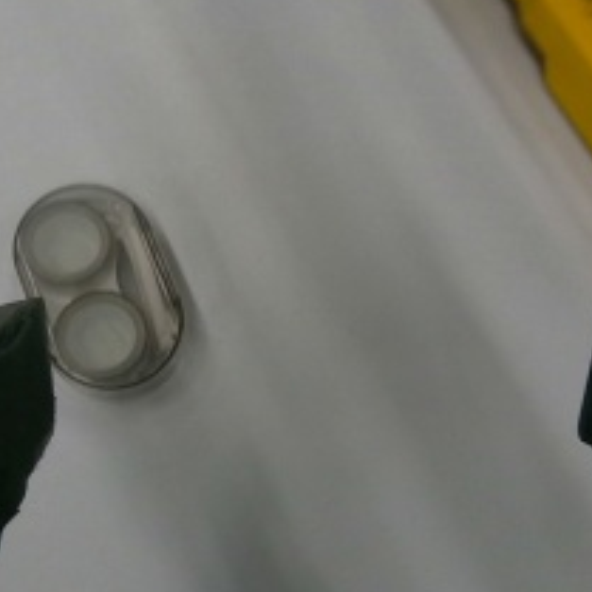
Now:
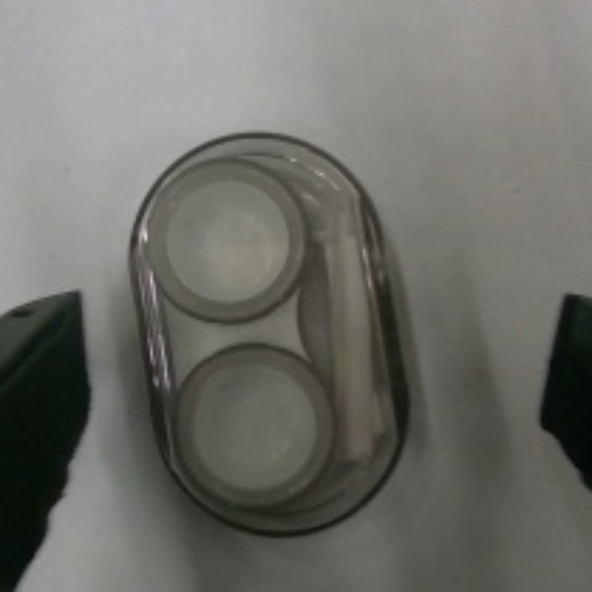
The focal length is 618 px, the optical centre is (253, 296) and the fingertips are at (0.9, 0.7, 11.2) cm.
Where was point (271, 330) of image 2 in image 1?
[101, 283]
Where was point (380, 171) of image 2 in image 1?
[148, 199]
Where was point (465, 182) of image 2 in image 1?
[199, 198]
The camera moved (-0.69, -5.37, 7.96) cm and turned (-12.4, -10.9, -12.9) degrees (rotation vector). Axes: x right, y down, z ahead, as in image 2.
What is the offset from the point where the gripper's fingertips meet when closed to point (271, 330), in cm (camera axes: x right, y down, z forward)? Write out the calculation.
In image 1: (101, 283)
Lens distortion: small
Corrected for the turn = (101, 283) rotated by (12.4, 10.9, 12.9) degrees = (240, 128)
Disparity in y = 128 - 330 = -202 px
Pixels from centre = 128 - 296 = -168 px
Depth = (focal length × move down - pixels from centre × move ahead) / disparity = (618 × (-5.37) - (-168) × 7.96) / (-202) = (-3318.66 - (-1337.28)) / (-202) = -1981.38 / (-202) = 9.8 cm
Right of the camera = (x - centre x) × depth / focal length = (271 - 253) × 9.8 / 618 = 0.3 cm
Down from the camera = (y - centre y) × depth / focal length = (330 - 296) × 9.8 / 618 = 0.5 cm
Offset = (right, down, depth) - fingertips = (0.3, 0.5, 9.8) - (0.9, 0.7, 11.2) = (-0.6, -0.2, -1.4) cm
Would closing now pinch that exact spot? yes
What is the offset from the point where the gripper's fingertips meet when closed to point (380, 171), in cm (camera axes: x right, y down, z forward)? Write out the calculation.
In image 1: (148, 199)
Lens distortion: small
Corrected for the turn = (148, 199) rotated by (12.4, 10.9, 12.9) degrees = (304, 48)
Disparity in y = 48 - 171 = -123 px
Pixels from centre = 48 - 296 = -248 px
Depth = (focal length × move down - pixels from centre × move ahead) / disparity = (618 × (-5.37) - (-248) × 7.96) / (-123) = (-3318.66 - (-1974.08)) / (-123) = -1344.58 / (-123) = 10.9 cm
Right of the camera = (x - centre x) × depth / focal length = (380 - 253) × 10.9 / 618 = 2.2 cm
Down from the camera = (y - centre y) × depth / focal length = (171 - 296) × 10.9 / 618 = -2.2 cm
Offset = (right, down, depth) - fingertips = (2.2, -2.2, 10.9) - (0.9, 0.7, 11.2) = (1.3, -2.9, -0.3) cm
Would closing now pinch that exact spot? no
